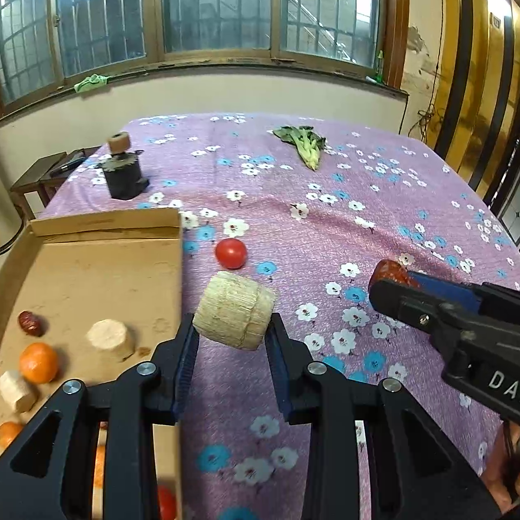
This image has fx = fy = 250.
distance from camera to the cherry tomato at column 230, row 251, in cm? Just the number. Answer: 24.2
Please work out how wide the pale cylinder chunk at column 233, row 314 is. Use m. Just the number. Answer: 0.030
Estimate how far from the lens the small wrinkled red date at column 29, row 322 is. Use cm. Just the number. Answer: 17.4
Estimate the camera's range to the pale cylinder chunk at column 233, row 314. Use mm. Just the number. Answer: 102
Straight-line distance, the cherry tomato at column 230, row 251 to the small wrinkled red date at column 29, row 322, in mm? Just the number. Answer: 208
